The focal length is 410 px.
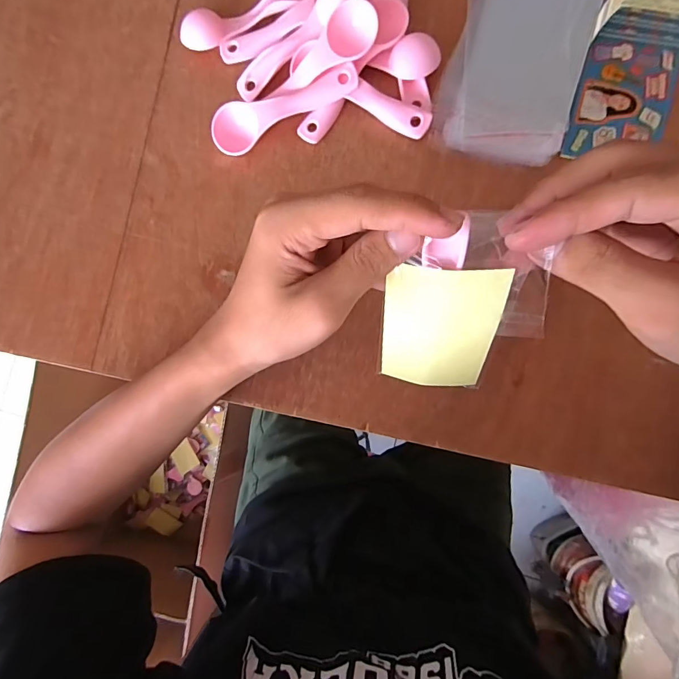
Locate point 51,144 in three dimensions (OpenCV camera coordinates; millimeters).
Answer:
(-252, -168, 347)

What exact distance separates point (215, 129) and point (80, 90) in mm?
152

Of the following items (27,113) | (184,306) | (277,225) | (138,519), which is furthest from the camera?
(138,519)

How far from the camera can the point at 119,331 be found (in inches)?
12.42

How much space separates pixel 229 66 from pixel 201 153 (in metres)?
0.076

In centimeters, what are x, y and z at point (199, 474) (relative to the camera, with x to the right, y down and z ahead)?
(-37.9, 36.5, 104.4)

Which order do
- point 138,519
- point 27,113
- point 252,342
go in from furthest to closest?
point 138,519, point 27,113, point 252,342

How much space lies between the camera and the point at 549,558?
1103 mm

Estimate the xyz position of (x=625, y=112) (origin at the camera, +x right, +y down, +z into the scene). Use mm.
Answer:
(203, -161, 333)

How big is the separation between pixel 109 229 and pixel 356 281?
9.69 inches

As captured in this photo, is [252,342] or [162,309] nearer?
[252,342]

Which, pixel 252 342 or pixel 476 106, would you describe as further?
pixel 476 106

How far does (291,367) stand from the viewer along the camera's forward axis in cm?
31.0

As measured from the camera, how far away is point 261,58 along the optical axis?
33.9 centimetres

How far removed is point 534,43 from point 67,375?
86.0 centimetres

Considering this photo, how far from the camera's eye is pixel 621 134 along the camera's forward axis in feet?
1.096

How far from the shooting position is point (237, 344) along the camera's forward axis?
0.712 feet

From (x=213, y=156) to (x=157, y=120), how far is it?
0.197 feet

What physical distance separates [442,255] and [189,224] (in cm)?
21.5

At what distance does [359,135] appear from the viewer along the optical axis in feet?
1.112

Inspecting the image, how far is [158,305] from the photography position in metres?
0.319

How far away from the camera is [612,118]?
0.334 m
